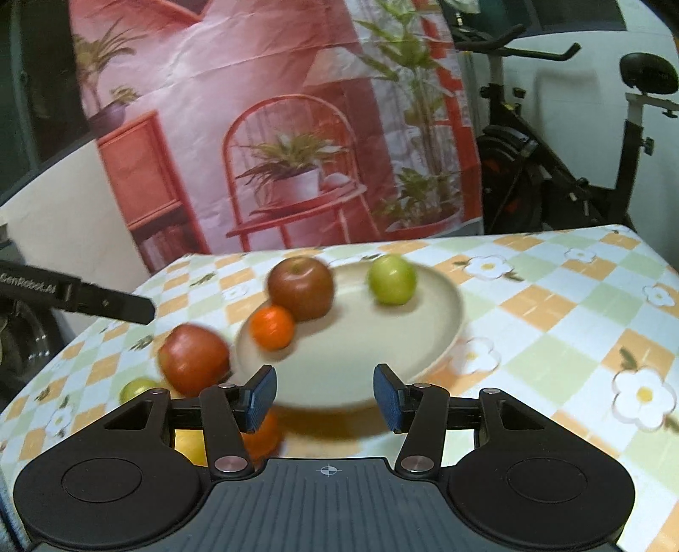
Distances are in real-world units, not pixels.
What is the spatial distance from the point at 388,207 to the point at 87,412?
1.005 m

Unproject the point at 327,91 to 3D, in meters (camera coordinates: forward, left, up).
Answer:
(0.812, -0.006, 0.622)

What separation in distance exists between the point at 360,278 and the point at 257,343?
12.8cm

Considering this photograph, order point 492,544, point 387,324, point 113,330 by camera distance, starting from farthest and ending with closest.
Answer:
point 113,330, point 387,324, point 492,544

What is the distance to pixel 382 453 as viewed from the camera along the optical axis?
0.168 m

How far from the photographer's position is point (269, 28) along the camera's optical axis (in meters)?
0.669

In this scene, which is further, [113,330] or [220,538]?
[113,330]

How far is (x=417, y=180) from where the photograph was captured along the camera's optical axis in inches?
40.28

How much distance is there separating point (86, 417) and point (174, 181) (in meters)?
0.721

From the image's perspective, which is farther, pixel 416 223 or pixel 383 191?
pixel 416 223

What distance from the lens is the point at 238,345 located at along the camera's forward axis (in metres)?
0.267

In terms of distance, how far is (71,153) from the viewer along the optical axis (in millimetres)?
838

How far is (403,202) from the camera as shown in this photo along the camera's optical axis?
104.2cm

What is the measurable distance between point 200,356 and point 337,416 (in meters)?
0.114

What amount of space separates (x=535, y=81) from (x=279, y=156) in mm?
1147

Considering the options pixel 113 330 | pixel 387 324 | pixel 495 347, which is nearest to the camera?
pixel 495 347

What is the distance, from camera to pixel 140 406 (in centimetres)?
8.0

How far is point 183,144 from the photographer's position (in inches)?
29.52

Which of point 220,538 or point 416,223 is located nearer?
point 220,538

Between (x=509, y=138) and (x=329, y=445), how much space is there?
1216mm

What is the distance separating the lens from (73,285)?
0.127 m

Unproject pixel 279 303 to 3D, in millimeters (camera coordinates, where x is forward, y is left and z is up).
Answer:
(284, 41, -6)

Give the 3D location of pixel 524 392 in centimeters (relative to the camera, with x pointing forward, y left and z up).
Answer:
(16.9, -12.9, -6.1)
